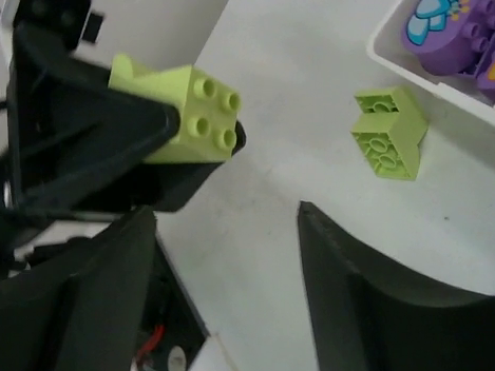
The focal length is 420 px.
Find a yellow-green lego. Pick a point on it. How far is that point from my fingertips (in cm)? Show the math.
Where the fingertips would meet: pixel (225, 212), depth ≈ 14.9 cm
Yellow-green lego: pixel (392, 124), depth ≈ 27.0 cm
Forward = object depth − fingertip depth = 27.0 − 14.9 = 12.1 cm
Right of the fingertips ≈ 10.3 cm
Down from the fingertips ≈ -4.1 cm
Straight-line distance = √(forward² + right² + down²) = √(12.1² + 10.3² + (-4.1)²) = 16.4 cm
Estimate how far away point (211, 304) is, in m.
0.418
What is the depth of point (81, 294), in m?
0.082
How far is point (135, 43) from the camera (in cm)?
66.3
